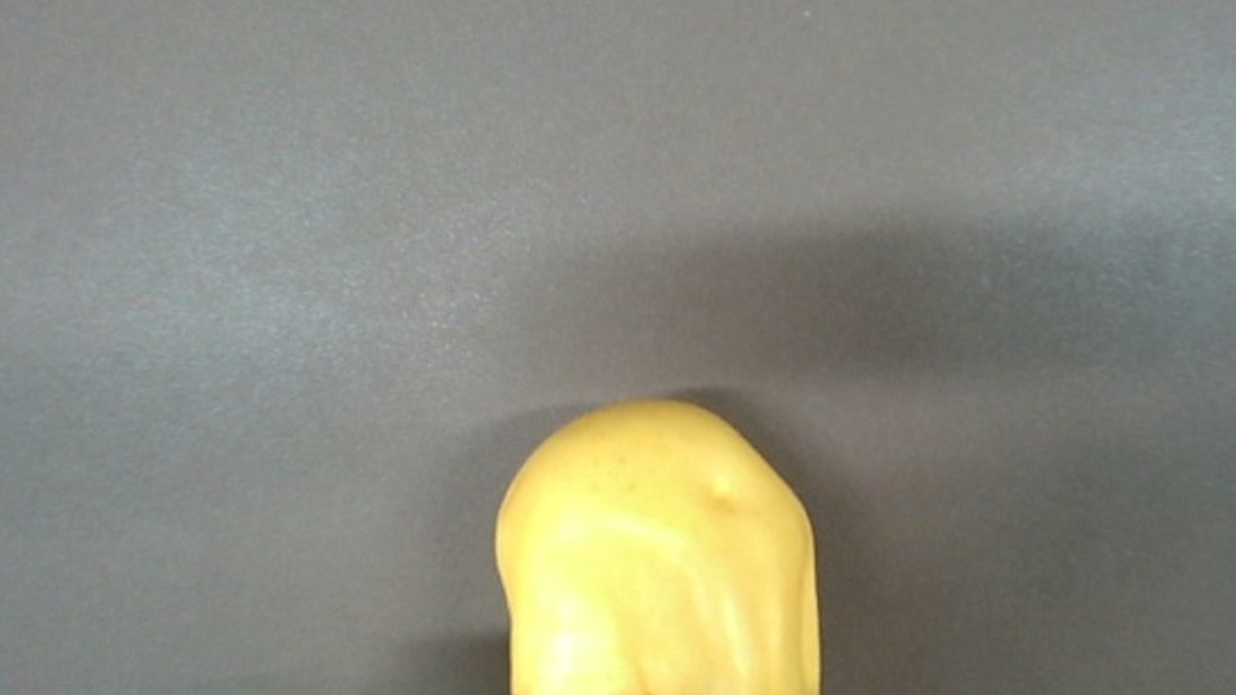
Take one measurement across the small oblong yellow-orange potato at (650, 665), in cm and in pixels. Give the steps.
Physical size ≈ 5.0 cm
Edges: (512, 680), (818, 647)
Apparent size = sqrt((818 - 512)^2 + (680 - 647)^2) = 308 px
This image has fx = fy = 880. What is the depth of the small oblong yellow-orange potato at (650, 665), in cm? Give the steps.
Depth = focal length * physical size / apparent size = 880 * 5.0 / 308 = 14.3 cm
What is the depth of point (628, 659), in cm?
13.3
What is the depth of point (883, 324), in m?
0.175
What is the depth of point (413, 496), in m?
0.177
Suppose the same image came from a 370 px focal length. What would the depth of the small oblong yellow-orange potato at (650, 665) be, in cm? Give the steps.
Depth = focal length * physical size / apparent size = 370 * 5.0 / 308 = 6.0 cm
